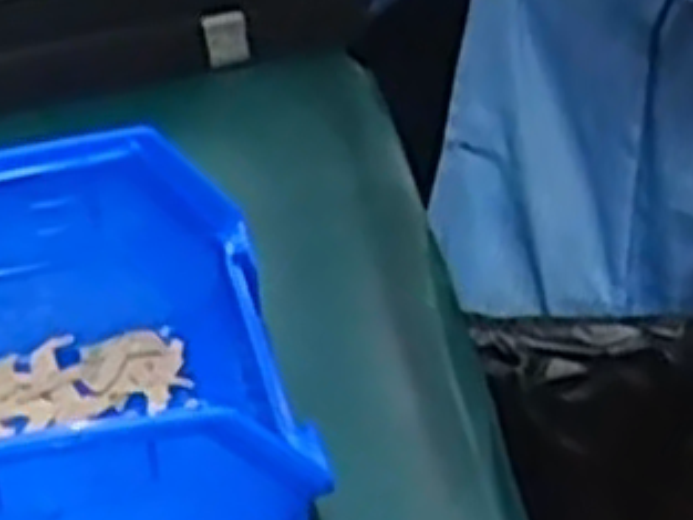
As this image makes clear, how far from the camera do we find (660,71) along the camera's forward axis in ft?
2.167

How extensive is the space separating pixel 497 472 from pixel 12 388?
0.140 meters

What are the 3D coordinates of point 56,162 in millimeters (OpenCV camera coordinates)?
(-78, -26, 382)

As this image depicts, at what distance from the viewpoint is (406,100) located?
0.738 m

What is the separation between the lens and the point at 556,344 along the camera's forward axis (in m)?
0.654

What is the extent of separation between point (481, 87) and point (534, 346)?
0.462 feet

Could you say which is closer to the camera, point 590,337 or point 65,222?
point 65,222

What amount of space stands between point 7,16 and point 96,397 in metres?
0.158

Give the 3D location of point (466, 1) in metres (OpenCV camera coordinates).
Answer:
(0.058, -0.126, 0.708)

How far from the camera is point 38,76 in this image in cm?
49.9

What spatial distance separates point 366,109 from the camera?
0.512 m

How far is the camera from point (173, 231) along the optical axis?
40.5 cm

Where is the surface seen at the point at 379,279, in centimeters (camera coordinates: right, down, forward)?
(1.0, 0.6, 44.9)

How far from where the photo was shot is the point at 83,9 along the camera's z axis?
1.627 feet

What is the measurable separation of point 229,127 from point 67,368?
13.1 centimetres

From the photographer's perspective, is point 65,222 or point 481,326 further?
point 481,326

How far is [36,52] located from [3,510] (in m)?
0.215

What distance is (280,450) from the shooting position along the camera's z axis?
12.93 inches

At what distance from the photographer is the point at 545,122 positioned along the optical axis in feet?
2.310
